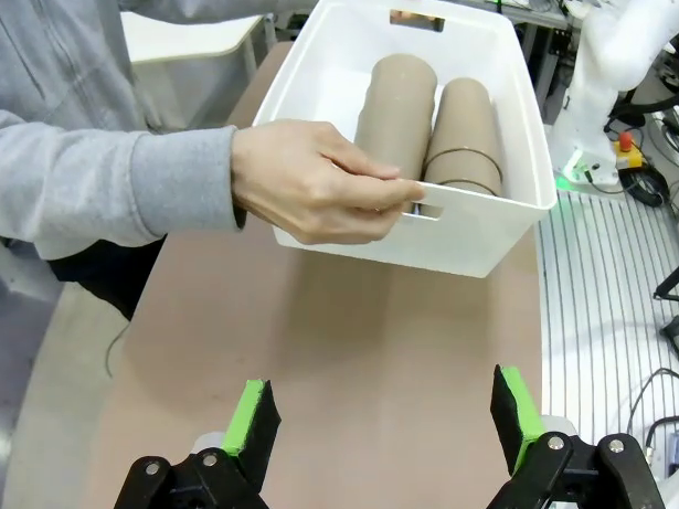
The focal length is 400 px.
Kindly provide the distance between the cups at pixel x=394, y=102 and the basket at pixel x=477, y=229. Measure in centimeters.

About 17 centimeters apart.

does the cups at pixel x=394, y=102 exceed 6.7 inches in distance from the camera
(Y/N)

Y

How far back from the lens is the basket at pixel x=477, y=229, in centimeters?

Roughly 34 centimeters from the viewpoint.

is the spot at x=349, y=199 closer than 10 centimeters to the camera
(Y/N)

N

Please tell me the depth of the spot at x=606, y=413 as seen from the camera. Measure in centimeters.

56 centimeters, roughly.

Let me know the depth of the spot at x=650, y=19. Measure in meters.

0.46 meters from the camera.

